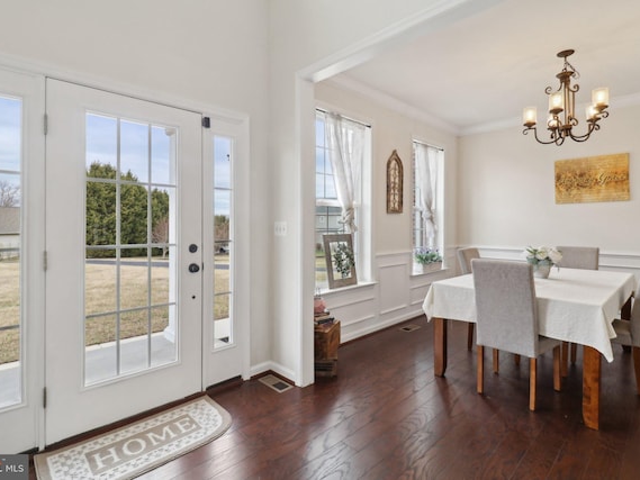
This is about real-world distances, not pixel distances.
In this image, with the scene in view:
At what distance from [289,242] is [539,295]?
1.87 meters

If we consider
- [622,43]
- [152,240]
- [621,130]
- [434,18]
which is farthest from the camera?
[621,130]

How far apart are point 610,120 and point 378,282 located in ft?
11.6

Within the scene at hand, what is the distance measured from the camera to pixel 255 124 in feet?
9.57

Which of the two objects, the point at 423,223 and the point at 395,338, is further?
the point at 423,223

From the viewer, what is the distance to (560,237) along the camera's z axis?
4.86m

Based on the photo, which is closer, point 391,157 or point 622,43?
point 622,43

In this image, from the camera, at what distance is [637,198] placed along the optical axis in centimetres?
434

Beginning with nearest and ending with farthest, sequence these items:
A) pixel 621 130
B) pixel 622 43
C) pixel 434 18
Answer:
pixel 434 18
pixel 622 43
pixel 621 130

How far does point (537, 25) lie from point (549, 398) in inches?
112

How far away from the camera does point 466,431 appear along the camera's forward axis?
2.19m

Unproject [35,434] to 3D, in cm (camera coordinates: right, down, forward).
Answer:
(-157, 107, 190)

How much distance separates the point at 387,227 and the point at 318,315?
1742mm

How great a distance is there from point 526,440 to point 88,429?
2.61 meters

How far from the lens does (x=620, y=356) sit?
345 centimetres

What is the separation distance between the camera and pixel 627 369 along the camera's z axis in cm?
314

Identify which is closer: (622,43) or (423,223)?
(622,43)

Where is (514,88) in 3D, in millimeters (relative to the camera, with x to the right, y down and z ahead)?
(2215, -1735, 4080)

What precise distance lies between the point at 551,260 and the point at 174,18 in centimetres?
356

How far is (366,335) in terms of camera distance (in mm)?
4095

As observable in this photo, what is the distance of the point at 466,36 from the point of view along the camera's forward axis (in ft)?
9.72

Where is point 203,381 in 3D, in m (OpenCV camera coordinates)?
(-0.88, 1.06, 2.61)

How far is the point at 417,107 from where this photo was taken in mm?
4722
